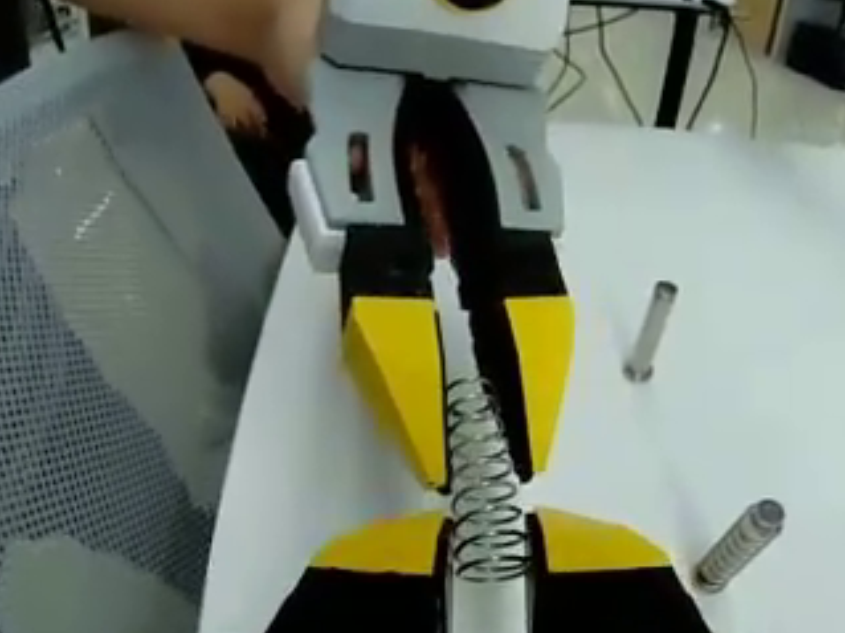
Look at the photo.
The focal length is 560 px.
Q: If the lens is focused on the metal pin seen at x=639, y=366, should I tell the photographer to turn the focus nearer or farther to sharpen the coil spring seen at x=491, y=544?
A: nearer
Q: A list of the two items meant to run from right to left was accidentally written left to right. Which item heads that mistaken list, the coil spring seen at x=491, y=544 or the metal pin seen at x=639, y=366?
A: the coil spring
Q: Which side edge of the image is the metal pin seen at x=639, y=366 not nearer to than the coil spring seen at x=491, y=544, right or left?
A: left
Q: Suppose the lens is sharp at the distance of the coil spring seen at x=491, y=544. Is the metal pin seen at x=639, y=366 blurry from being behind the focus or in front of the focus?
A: behind the focus
